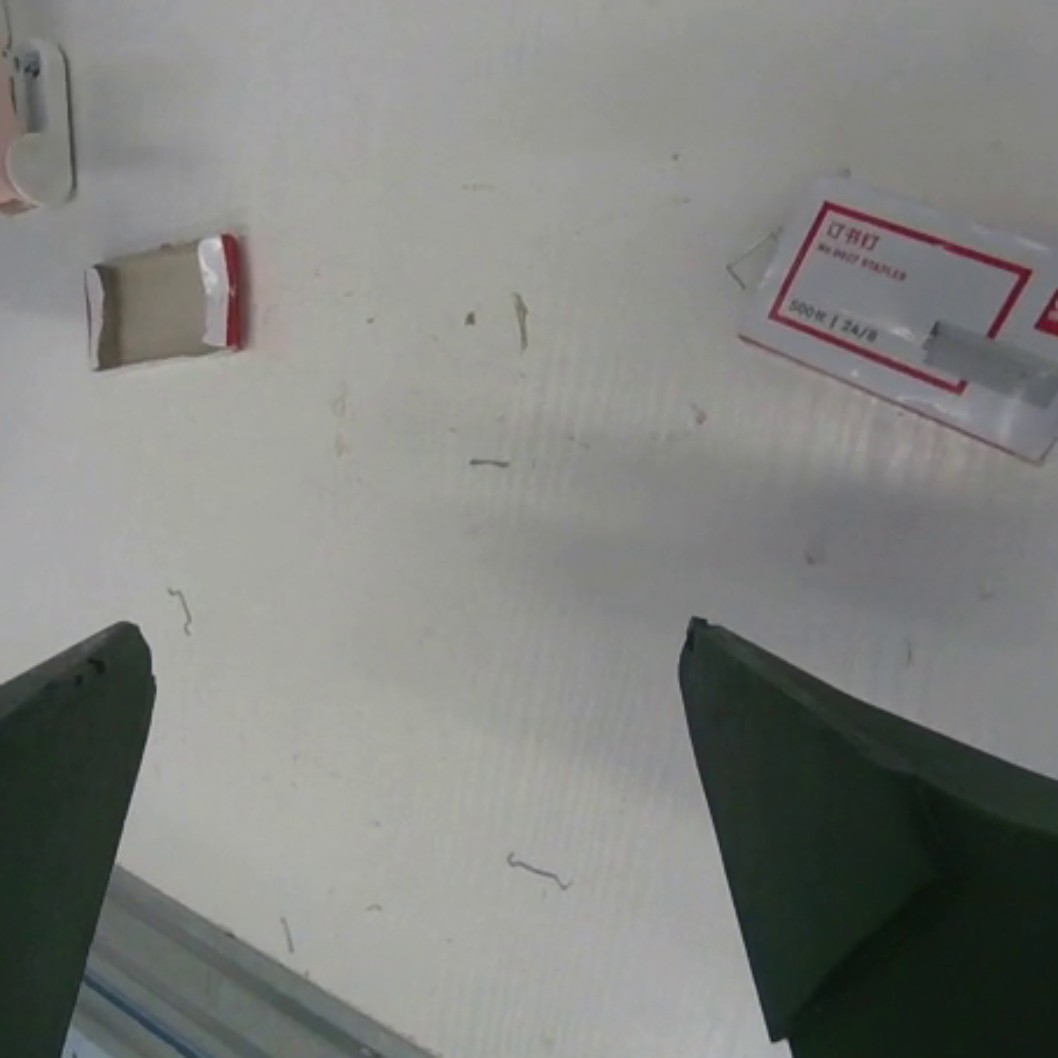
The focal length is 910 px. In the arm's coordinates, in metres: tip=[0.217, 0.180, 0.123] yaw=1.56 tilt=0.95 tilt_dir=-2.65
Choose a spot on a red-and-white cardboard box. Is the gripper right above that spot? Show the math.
Red-and-white cardboard box: at (975, 325)
Going straight down, the gripper lands at: (649, 574)
Gap right in the image ≈ 0.071 m
Gap up in the image ≈ 0.058 m
Image right, in the arm's axes = (cos(yaw), sin(yaw)) = (cos(1.56), sin(1.56)) = (0.011, 1.000)
Image up, in the arm's axes = (-sin(yaw), cos(yaw)) = (-1.000, 0.011)
Move = gap right × image right + gap up × image up = 0.071 × (0.011, 1.000) + 0.058 × (-1.000, 0.011) = (-0.057, 0.072) m
Target = tip + move = (0.217, 0.180) + (-0.057, 0.072) = (0.160, 0.252) m
Length of the move = √((-0.057)² + 0.072²) = 0.092 m
Lined up (within 0.02 m)? 0.092 ≥ 0.02, so no
